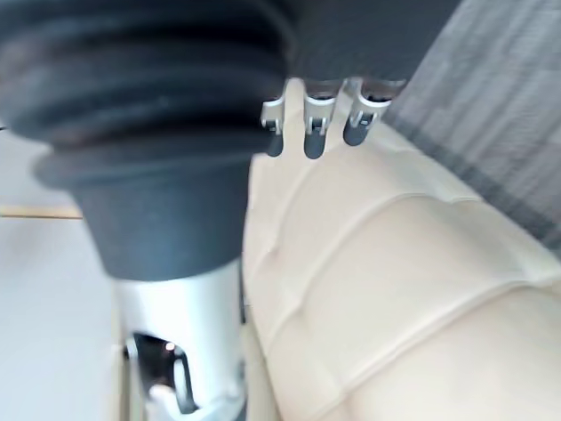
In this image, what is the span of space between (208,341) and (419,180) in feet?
1.61

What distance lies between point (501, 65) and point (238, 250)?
803 mm

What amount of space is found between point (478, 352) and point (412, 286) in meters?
0.10

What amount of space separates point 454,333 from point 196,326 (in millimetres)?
343

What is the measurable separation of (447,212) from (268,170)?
459mm

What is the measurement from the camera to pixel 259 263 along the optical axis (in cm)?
78.5

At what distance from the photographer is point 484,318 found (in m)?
0.30

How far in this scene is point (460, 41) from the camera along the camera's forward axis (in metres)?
0.69

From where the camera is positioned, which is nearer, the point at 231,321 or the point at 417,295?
the point at 231,321

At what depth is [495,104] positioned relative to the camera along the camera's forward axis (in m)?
0.62

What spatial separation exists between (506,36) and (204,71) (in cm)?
83.2

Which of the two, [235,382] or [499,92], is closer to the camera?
[235,382]

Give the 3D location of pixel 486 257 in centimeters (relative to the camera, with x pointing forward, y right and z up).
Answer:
(35.8, 27.2, -6.3)

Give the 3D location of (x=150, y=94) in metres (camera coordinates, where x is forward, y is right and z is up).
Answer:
(0.053, -0.025, 0.023)

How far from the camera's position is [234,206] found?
0.07 metres

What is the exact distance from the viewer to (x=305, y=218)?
0.58 m

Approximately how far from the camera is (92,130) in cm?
6.0

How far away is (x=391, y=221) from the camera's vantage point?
1.380 ft

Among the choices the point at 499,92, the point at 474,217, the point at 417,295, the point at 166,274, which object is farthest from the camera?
the point at 499,92

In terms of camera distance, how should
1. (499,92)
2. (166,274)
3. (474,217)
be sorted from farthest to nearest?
(499,92) → (474,217) → (166,274)

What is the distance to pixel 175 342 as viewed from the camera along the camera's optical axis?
0.09 meters

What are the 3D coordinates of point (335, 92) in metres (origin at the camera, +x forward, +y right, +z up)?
(0.117, 0.023, 0.050)

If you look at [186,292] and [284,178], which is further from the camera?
[284,178]
